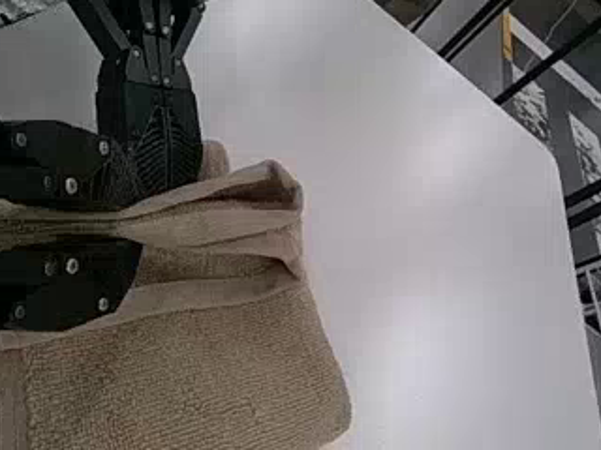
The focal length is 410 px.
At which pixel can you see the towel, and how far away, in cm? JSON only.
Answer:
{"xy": [196, 374], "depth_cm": 20.8}

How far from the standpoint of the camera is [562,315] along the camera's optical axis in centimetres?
45.2

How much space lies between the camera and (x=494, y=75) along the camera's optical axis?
10.850 feet

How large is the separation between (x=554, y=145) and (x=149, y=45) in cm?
387.2

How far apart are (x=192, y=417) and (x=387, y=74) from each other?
45.9cm

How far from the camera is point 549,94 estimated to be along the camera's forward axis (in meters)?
4.01

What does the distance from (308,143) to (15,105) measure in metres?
0.22

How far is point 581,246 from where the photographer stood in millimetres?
2682

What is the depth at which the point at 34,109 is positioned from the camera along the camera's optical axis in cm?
24.5

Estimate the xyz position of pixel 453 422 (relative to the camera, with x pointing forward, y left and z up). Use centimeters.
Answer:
(30.0, -11.0, -14.4)

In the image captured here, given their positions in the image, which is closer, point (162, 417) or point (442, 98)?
point (162, 417)

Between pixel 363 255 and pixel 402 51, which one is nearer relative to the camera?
pixel 363 255

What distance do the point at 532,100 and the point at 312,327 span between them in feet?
13.57

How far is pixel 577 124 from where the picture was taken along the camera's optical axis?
3972 millimetres

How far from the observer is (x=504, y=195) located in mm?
521

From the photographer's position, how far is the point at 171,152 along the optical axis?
0.749 feet

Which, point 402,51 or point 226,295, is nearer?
point 226,295

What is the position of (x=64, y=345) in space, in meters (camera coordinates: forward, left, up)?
(0.185, 0.111, -0.057)
